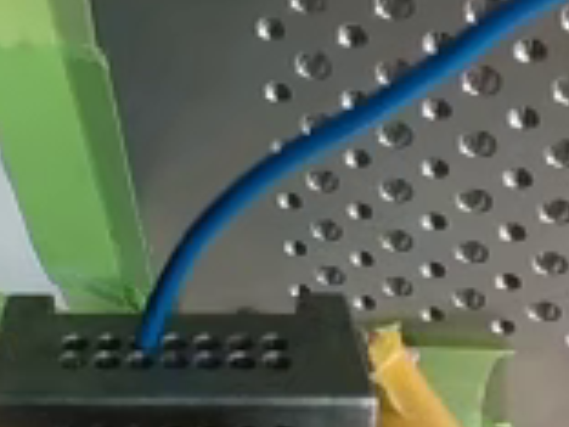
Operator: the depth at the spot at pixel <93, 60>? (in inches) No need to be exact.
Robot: 12 inches
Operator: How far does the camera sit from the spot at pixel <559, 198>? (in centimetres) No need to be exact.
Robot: 29 centimetres
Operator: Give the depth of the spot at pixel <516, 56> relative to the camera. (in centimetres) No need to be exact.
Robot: 26 centimetres
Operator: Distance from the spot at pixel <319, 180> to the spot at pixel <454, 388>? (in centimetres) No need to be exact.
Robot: 9 centimetres
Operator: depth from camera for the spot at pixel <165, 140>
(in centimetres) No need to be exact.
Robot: 31 centimetres
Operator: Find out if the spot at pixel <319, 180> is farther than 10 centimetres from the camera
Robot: yes
